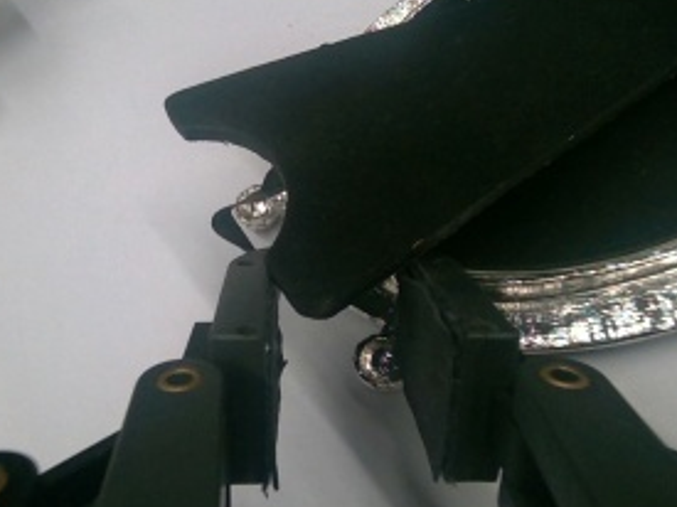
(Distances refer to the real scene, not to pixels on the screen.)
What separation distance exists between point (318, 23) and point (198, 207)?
0.081 meters

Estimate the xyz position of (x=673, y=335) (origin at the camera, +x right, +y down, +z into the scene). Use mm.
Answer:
(66, 16, 112)

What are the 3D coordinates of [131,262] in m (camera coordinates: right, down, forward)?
(-0.060, 0.002, 0.151)

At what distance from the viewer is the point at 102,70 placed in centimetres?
20.4

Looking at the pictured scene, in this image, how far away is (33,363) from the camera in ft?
0.463

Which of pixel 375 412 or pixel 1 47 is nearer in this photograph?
pixel 375 412

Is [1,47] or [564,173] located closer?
[564,173]

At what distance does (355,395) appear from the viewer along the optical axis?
119 millimetres

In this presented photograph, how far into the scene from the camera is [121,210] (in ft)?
0.534

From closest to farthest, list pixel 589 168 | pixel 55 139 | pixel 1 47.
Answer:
pixel 589 168 < pixel 55 139 < pixel 1 47

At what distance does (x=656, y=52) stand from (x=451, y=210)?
0.058m

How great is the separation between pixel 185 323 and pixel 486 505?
0.081 metres

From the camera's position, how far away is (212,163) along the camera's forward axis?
0.164 metres

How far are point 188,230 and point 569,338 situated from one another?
10.2 centimetres

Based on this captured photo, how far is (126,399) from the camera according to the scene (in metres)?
0.128

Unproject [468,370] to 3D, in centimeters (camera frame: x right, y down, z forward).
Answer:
(1.7, 1.5, 7.1)

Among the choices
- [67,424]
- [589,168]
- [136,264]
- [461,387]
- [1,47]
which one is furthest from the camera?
[1,47]

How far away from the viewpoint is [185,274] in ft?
0.475

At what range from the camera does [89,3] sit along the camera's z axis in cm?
23.2

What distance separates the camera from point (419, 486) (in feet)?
0.351

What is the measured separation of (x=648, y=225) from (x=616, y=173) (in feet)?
0.048

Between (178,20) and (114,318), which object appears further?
(178,20)
